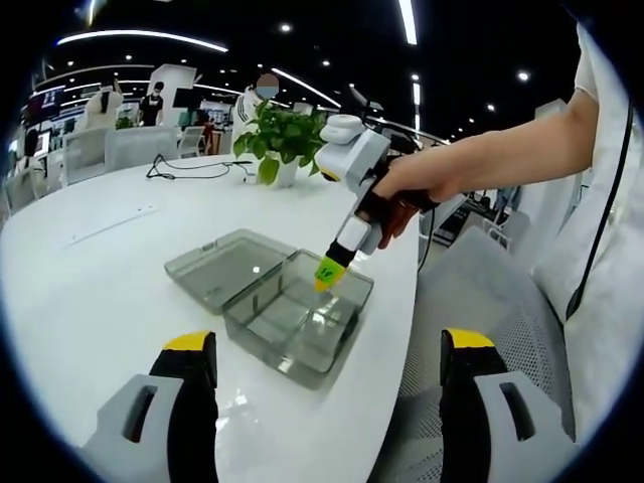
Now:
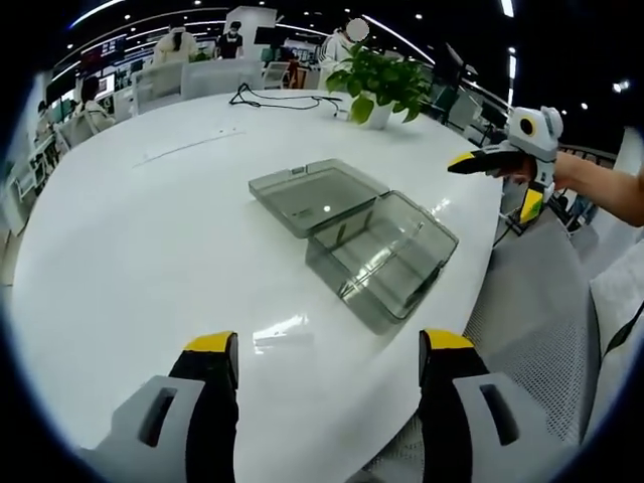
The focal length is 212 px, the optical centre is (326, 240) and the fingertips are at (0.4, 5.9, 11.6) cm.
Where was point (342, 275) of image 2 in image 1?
[262, 345]
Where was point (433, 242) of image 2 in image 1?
[348, 288]
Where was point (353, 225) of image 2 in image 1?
[266, 293]
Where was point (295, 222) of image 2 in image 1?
[209, 301]
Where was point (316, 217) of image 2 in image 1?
[228, 293]
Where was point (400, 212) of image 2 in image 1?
[310, 269]
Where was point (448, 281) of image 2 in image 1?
[374, 320]
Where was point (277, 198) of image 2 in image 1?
[191, 278]
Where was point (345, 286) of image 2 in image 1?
[268, 354]
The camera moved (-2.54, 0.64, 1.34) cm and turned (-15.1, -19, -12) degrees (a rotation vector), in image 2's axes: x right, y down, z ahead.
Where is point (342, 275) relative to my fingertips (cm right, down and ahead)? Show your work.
Match in image 1: (262, 345)
Lens distortion: too large to triangulate
Depth by eye ≈ 17.8 cm
Right of the camera = (x - centre x) * depth / focal length = (342 - 326) * 17.8 / 212 = 1.3 cm
Down from the camera = (y - centre y) * depth / focal length = (275 - 240) * 17.8 / 212 = 2.9 cm
From the fingertips = (right, down, depth) - fingertips = (1.3, 2.9, 17.8) - (0.4, 5.9, 11.6) = (0.9, -3.0, 6.2) cm
Between the fingers? no
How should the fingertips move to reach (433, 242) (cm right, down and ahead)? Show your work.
Match in image 1: (348, 288)
Lens distortion: too large to triangulate
Depth by eye ≈ 26.2 cm
Right of the camera ≈ 14.4 cm
Down from the camera ≈ 0.2 cm
From the fingertips = (right, down, depth) - fingertips = (14.4, 0.2, 26.2) - (0.4, 5.9, 11.6) = (14.0, -5.7, 14.6) cm
Between the fingers? no
